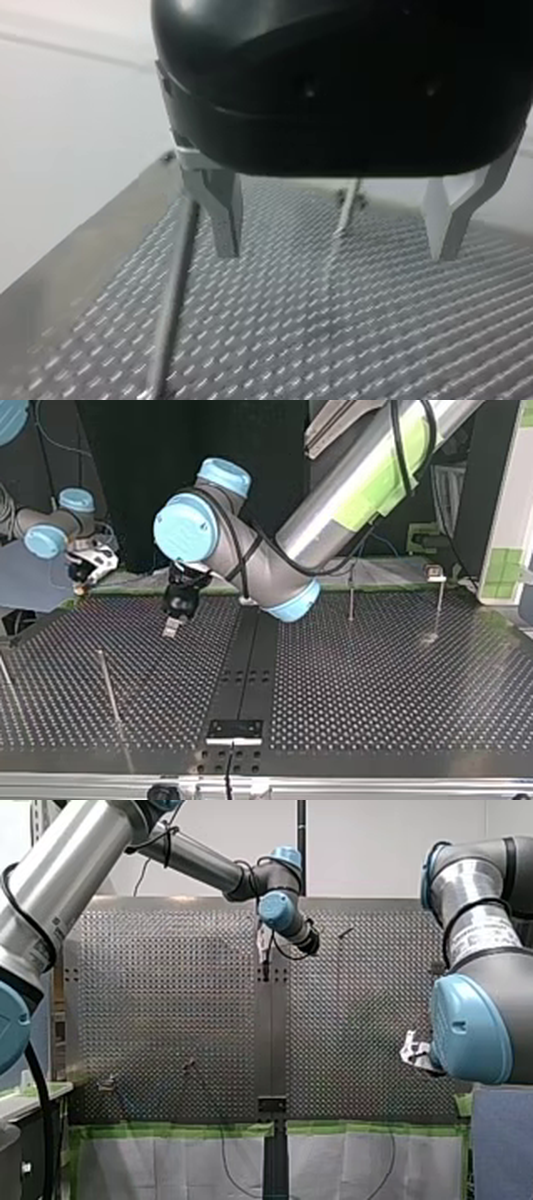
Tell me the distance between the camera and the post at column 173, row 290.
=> 29 centimetres
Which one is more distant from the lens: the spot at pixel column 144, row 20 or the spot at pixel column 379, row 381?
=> the spot at pixel column 144, row 20
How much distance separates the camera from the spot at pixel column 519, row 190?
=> 119 centimetres
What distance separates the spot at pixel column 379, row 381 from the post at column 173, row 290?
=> 17 centimetres
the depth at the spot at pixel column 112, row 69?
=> 119 centimetres
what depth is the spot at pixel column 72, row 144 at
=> 126 centimetres
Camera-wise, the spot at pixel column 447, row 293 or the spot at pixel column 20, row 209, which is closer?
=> the spot at pixel column 447, row 293
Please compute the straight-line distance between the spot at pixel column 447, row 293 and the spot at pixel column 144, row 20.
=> 97 centimetres
